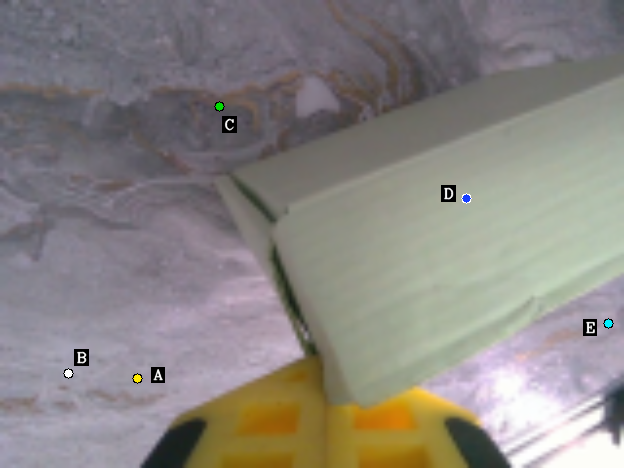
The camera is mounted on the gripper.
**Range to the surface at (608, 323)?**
about 31.8 cm

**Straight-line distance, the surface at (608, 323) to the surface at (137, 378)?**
about 35.9 cm

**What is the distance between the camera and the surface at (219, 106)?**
about 16.1 cm

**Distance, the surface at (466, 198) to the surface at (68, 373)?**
about 18.5 cm

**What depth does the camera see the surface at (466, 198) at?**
about 7.8 cm

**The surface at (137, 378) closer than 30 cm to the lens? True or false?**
true

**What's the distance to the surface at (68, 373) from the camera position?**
about 17.2 cm

